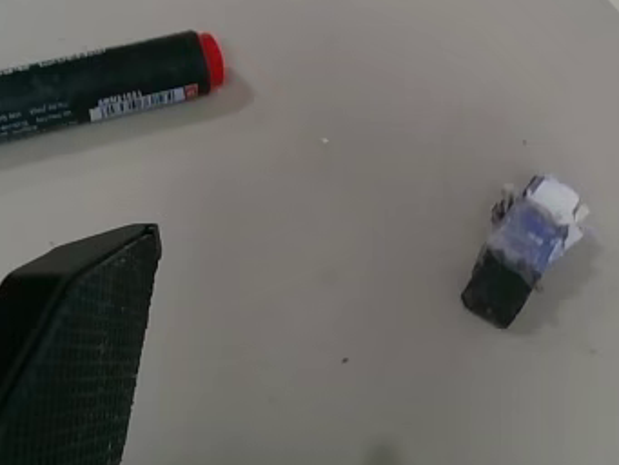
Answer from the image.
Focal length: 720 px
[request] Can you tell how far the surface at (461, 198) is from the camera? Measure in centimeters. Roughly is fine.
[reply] 20
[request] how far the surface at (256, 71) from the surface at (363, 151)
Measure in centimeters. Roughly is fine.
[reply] 4
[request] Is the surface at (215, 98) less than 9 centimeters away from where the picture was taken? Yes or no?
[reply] no
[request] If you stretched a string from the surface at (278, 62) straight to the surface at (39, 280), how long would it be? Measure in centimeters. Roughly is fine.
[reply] 15
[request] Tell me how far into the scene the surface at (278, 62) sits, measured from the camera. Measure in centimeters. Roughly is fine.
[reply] 22
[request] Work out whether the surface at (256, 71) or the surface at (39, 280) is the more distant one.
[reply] surface at (256, 71)
